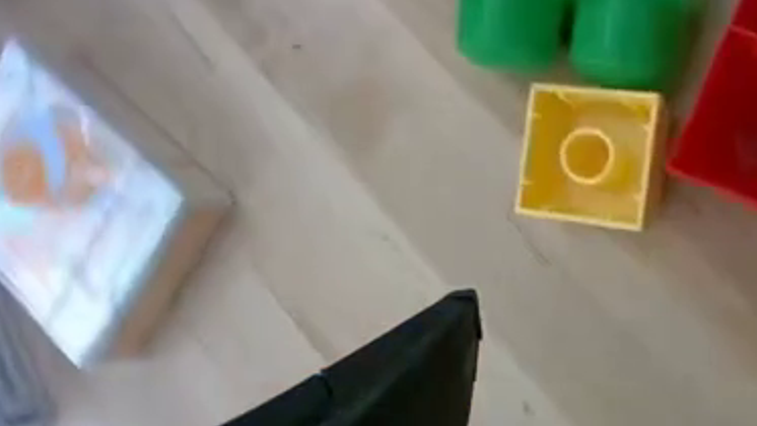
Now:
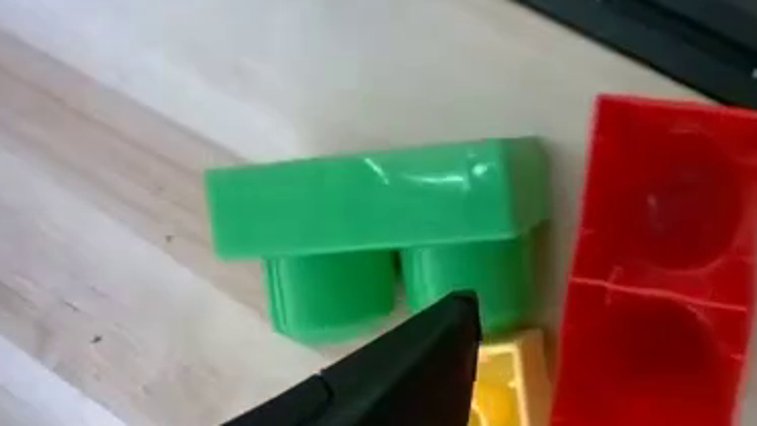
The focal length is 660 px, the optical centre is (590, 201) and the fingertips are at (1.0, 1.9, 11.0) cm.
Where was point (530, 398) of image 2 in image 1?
[656, 147]
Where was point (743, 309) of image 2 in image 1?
out of view
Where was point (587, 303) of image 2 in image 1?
[737, 50]
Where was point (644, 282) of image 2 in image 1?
out of view
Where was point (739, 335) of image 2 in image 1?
out of view
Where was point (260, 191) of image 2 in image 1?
out of view
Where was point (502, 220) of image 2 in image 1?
out of view
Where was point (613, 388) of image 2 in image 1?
[736, 120]
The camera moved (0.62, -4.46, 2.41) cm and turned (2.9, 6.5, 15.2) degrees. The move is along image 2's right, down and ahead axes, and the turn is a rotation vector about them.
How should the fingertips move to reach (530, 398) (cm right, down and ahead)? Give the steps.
Same point in image 1: (656, 147)
Lens distortion: small
Without the rotation = (656, 147) rotated by (-2.9, -6.5, -15.2) degrees = (570, 175)
Disparity in y = 175 - 398 = -223 px
Pixels from centre = 175 - 201 = -26 px
Depth = (focal length · move down - pixels from centre · move ahead) / disparity = (660 · (-4.46) - (-26) · 2.41) / (-223) = (-2943.6 - (-62.66)) / (-223) = -2880.94 / (-223) = 12.9 cm
Right of the camera = (x - centre x) · depth / focal length = (530 - 590) · 12.9 / 660 = -1.2 cm
Down from the camera = (y - centre y) · depth / focal length = (398 - 201) · 12.9 / 660 = 3.9 cm
From the fingertips = (right, down, depth) - fingertips = (-1.2, 3.9, 12.9) - (1.0, 1.9, 11.0) = (-2.2, 2.0, 1.9) cm
If I closed now, would that point be between the fingertips? no
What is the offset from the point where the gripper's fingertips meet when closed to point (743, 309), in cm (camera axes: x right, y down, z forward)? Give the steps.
Same point in image 1: out of view, so can't triangulate
Depth by eye ≈ 9.9 cm
Right of the camera = (x - centre x) · depth / focal length = (743 - 590) · 9.9 / 660 = 2.3 cm
Down from the camera = (y - centre y) · depth / focal length = (309 - 201) · 9.9 / 660 = 1.6 cm
From the fingertips = (right, down, depth) - fingertips = (2.3, 1.6, 9.9) - (1.0, 1.9, 11.0) = (1.3, -0.3, -1.1) cm
If I closed now, would that point be between the fingertips? yes
